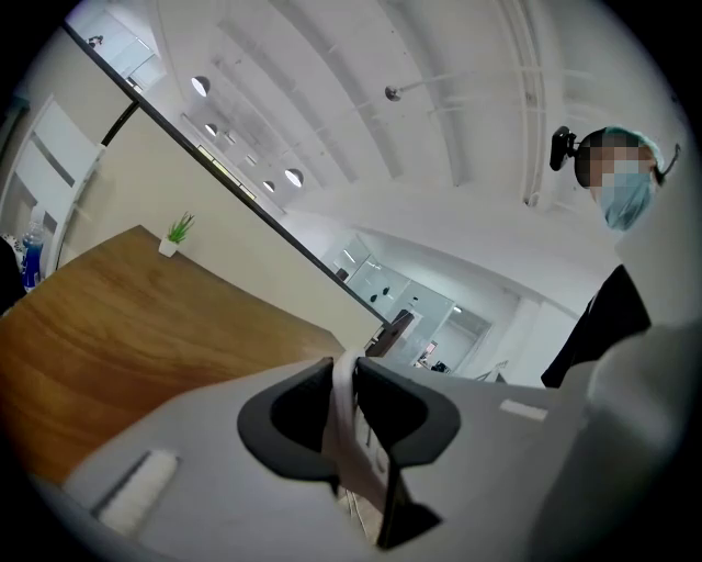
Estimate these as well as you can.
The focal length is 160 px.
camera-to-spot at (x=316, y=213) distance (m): 4.63
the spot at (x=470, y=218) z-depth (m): 2.00
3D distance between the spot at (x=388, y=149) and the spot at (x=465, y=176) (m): 1.65
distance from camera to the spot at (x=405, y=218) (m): 2.68
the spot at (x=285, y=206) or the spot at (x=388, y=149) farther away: spot at (x=285, y=206)
